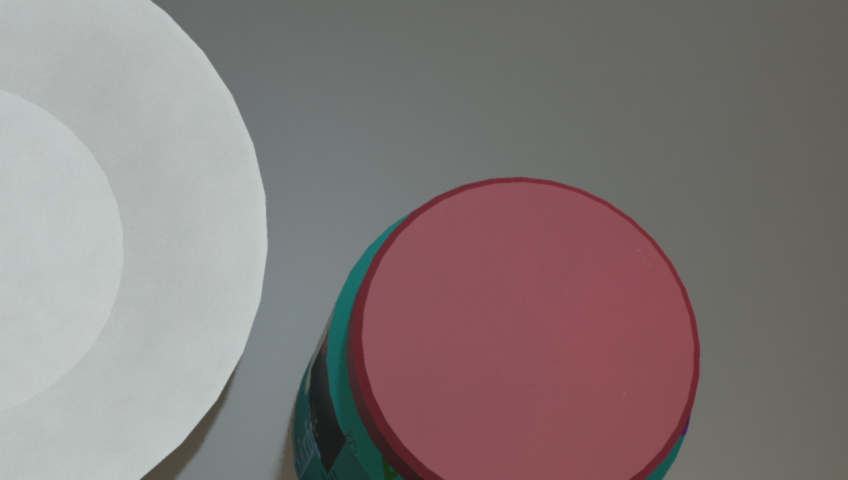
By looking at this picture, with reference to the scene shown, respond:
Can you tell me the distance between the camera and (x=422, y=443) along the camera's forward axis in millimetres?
571

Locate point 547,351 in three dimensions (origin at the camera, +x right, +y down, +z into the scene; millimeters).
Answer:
(28, 26, 582)

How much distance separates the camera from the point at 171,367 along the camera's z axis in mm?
652

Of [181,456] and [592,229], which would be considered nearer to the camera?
[592,229]

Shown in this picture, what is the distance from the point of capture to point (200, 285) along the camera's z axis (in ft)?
2.170

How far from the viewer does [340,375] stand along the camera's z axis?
0.591 meters

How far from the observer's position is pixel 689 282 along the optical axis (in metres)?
0.700

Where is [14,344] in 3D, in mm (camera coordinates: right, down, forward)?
(-107, 27, 659)

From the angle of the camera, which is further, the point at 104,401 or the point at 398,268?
the point at 104,401

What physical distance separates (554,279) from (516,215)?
0.018 meters

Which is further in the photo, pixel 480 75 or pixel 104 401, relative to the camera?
pixel 480 75

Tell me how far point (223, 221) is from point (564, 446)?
0.133 metres

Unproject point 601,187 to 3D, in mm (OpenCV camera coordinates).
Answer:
(49, -15, 705)

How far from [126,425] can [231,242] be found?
0.183ft

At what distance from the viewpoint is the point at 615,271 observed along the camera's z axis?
0.592m

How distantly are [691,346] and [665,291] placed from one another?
0.014m

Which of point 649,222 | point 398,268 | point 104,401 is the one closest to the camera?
point 398,268

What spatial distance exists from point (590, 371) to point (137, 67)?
16.7 cm

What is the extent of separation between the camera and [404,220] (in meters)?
0.589

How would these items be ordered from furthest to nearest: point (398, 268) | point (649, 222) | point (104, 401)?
point (649, 222), point (104, 401), point (398, 268)

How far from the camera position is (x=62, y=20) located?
0.679m

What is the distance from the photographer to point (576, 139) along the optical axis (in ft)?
2.325

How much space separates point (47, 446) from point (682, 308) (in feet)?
0.555
